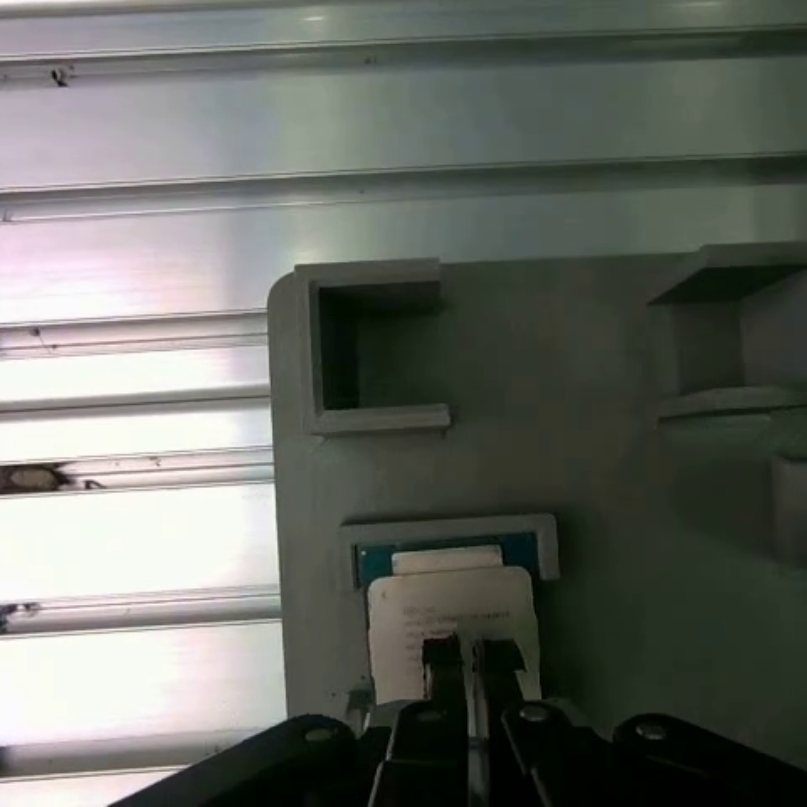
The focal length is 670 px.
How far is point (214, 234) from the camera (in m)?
0.194
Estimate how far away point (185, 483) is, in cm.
19.3
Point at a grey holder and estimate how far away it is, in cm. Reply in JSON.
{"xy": [750, 315], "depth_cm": 18.4}
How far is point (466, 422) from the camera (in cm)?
18.7
